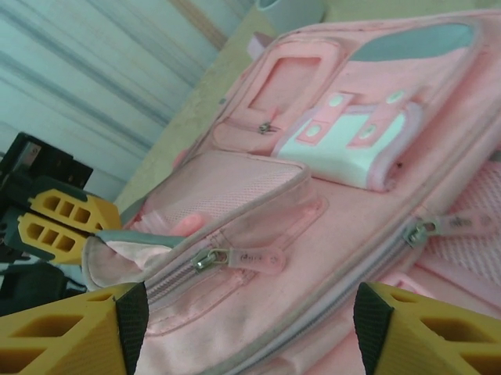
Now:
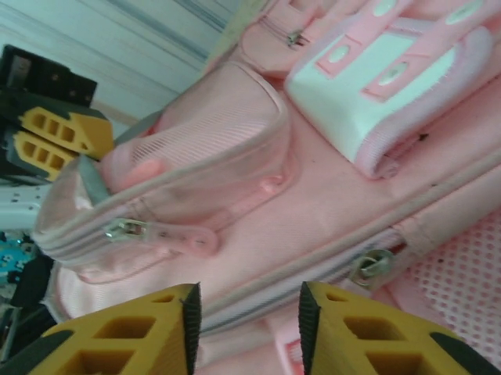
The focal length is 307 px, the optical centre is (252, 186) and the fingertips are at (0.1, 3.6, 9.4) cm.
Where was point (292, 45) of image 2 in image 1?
[265, 132]
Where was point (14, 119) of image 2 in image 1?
[23, 201]
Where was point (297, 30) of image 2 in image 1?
[267, 122]
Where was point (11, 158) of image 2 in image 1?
[9, 242]
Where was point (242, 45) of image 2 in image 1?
[214, 139]
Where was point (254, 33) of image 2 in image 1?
[223, 130]
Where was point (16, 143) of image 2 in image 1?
[20, 225]
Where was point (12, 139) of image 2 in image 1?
[15, 221]
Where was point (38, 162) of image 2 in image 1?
[44, 244]
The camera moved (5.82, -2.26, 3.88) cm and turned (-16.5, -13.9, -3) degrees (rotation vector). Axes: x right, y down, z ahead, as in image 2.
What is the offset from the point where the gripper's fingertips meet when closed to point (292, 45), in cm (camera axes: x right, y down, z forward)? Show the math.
In image 1: (265, 132)
Lens distortion: small
With the camera's turn undone = (265, 132) rotated by (16.5, 13.9, 3) degrees = (354, 31)
Parallax in x = 354 − 292 = 62 px
Pixels from centre = 354 − 252 = 102 px
Depth = (focal length × move right − pixels from centre × move ahead) / parallax = (307 × 5.82 − 102 × 3.88) / 62 = (1786.74 − 395.76) / 62 = 1390.98 / 62 = 22.4 cm
Right of the camera = (x − centre x) × depth / focal length = (292 − 252) × 22.4 / 307 = 2.9 cm
Down from the camera = (y − centre y) × depth / focal length = (45 − 186) × 22.4 / 307 = -10.3 cm
From the fingertips = (right, down, depth) − fingertips = (2.9, -10.3, 22.4) − (0.1, 3.6, 9.4) = (2.8, -13.9, 13.0) cm
Is that point where the fingertips would close? no
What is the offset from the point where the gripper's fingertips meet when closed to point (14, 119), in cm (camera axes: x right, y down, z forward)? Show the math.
In image 1: (23, 201)
Lens distortion: small
With the camera's turn undone = (23, 201) rotated by (16.5, 13.9, 3) degrees = (120, 106)
Parallax in x = 120 − 14 = 106 px
Pixels from centre = 120 − 252 = -132 px
Depth = (focal length × move right − pixels from centre × move ahead) / parallax = (307 × 5.82 − (-132) × 3.88) / 106 = (1786.74 − (-512.16)) / 106 = 2298.9 / 106 = 21.7 cm
Right of the camera ≈ -17.0 cm
Down from the camera ≈ -4.9 cm
From the fingertips = (right, down, depth) − fingertips = (-17.0, -4.9, 21.7) − (0.1, 3.6, 9.4) = (-17.1, -8.5, 12.3) cm
Is that point where the fingertips would close? no
